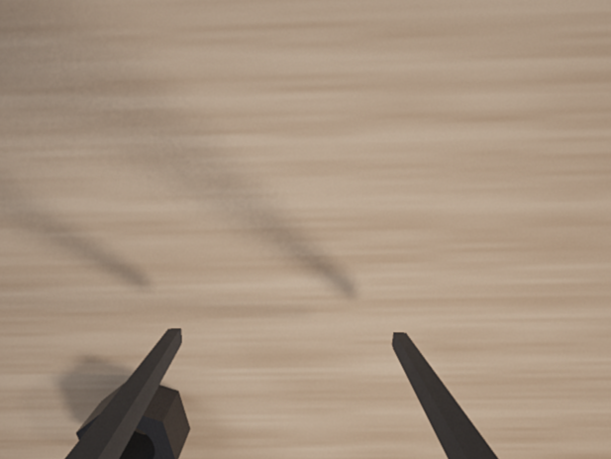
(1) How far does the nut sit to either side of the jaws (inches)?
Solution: left: 2.1 inches
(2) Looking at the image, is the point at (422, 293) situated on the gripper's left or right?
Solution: right
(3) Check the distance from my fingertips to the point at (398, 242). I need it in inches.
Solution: 2.3 inches
